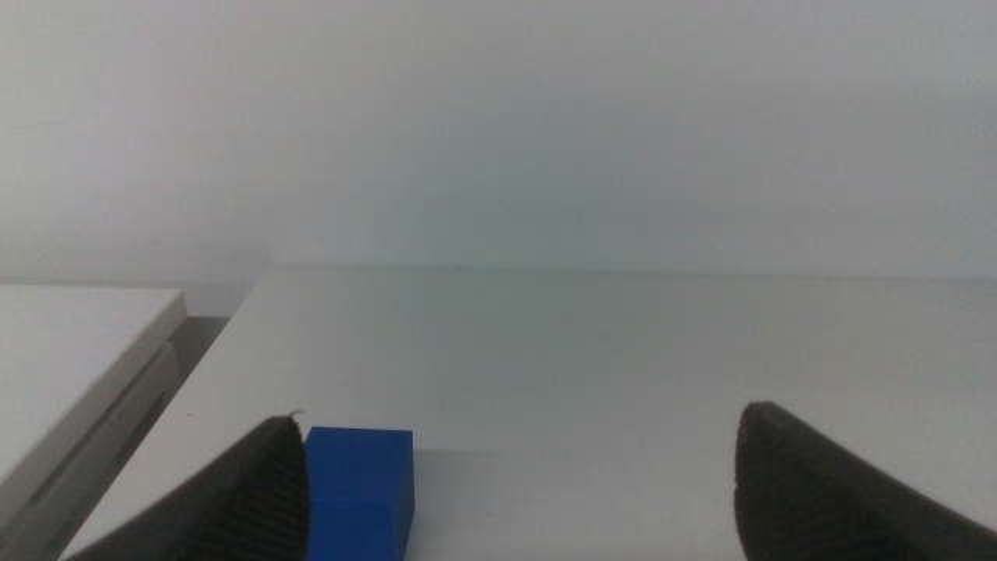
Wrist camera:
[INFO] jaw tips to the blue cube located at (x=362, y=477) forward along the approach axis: 6 inches.
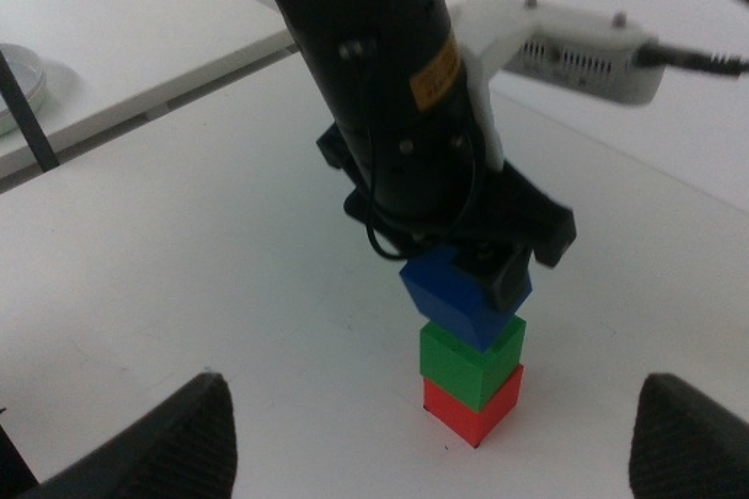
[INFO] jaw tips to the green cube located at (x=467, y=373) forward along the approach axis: 10 inches.
